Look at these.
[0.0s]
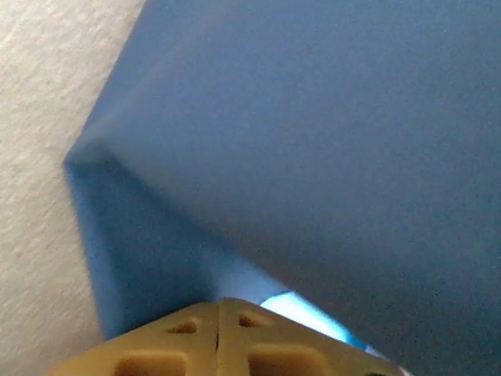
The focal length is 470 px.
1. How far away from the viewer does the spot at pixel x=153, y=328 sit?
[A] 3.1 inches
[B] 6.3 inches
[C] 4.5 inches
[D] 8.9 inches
A
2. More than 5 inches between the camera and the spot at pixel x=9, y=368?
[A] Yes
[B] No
B
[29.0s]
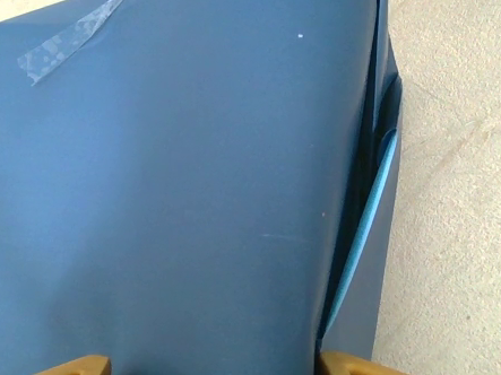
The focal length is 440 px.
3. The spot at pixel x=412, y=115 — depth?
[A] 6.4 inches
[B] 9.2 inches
A
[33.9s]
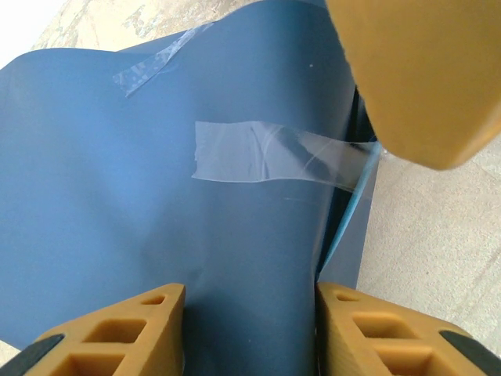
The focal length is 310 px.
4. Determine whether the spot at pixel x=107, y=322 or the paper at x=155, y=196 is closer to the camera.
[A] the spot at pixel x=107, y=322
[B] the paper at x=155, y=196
A
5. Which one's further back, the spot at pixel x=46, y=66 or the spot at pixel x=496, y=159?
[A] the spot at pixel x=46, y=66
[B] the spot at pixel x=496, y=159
A
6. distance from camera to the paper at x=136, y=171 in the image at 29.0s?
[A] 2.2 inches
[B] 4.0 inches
B
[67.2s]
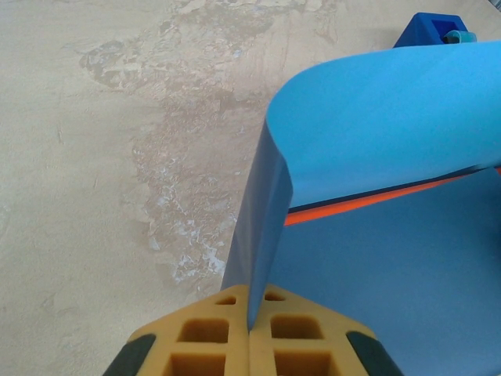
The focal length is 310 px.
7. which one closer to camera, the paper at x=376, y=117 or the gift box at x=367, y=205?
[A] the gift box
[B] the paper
B
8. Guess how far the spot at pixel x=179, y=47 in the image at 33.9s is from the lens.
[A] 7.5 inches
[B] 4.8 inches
B
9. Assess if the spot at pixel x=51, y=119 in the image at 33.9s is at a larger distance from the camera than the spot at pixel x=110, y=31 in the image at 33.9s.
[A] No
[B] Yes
A
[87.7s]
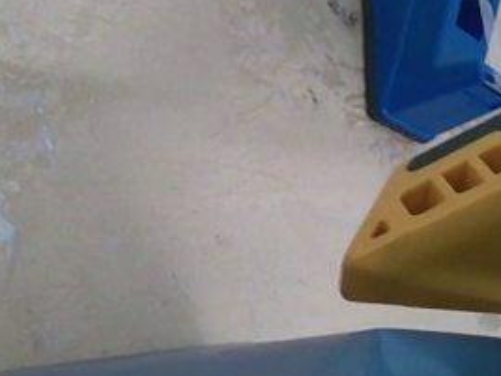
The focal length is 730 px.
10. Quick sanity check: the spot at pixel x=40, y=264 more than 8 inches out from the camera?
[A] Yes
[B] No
A
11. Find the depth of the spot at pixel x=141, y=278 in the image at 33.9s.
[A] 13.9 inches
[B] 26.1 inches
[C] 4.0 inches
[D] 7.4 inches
C
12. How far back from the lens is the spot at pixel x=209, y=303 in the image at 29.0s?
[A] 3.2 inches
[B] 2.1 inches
A
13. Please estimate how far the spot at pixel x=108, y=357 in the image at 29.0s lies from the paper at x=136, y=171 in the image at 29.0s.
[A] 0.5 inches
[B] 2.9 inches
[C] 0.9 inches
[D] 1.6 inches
D
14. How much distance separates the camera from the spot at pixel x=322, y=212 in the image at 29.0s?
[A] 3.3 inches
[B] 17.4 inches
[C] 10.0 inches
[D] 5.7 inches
A
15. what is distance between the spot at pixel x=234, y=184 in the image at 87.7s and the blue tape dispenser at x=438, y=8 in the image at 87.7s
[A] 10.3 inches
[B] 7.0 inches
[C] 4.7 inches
B
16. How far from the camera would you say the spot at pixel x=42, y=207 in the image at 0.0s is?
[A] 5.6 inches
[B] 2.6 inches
B
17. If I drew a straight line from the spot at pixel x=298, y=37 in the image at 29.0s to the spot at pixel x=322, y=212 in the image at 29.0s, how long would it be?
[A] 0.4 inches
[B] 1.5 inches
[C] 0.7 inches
B
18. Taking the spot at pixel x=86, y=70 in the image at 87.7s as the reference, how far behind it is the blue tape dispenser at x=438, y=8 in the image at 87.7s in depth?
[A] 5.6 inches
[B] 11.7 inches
A
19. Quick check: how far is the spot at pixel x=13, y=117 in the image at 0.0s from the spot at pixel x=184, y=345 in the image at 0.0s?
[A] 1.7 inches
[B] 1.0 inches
A
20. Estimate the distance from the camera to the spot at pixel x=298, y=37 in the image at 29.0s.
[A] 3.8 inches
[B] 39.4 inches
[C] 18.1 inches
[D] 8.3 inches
A
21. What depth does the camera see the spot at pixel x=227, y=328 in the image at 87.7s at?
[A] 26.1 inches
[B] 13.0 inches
B
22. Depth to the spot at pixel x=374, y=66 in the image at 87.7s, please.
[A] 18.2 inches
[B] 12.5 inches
A
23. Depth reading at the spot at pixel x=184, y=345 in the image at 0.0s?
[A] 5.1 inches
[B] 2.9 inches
B
